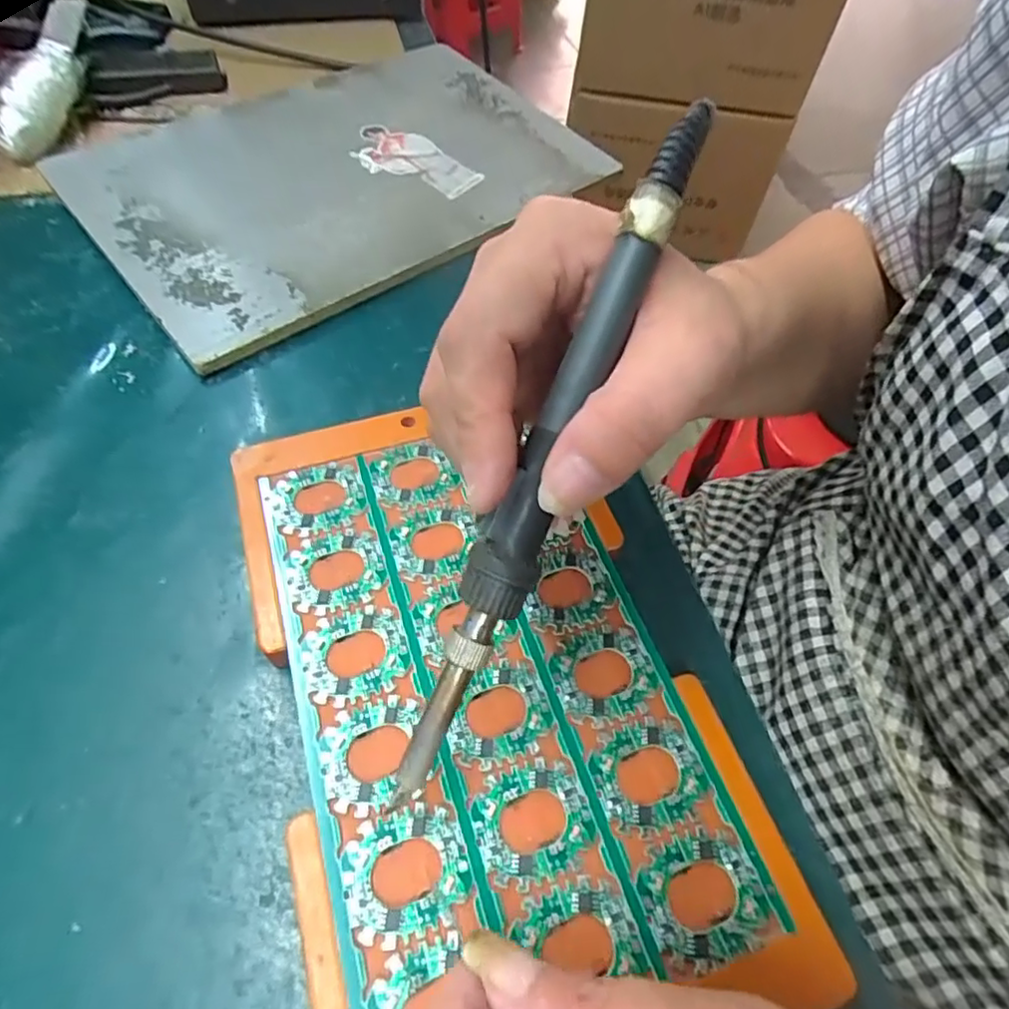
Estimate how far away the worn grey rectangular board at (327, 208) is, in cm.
38.0
